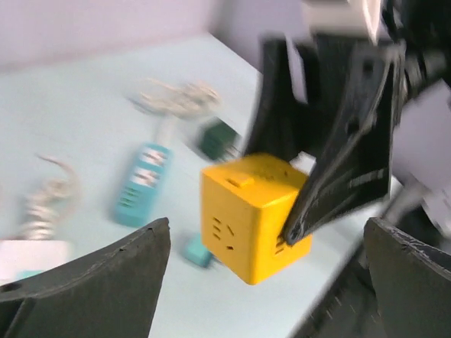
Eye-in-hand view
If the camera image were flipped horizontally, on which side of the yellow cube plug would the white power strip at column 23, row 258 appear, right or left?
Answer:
right
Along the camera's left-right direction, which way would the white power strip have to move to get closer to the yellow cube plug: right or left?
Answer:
right
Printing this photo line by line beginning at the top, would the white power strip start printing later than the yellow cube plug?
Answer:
yes
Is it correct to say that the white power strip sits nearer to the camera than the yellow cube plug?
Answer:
no
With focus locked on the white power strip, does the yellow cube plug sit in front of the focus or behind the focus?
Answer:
in front of the focus
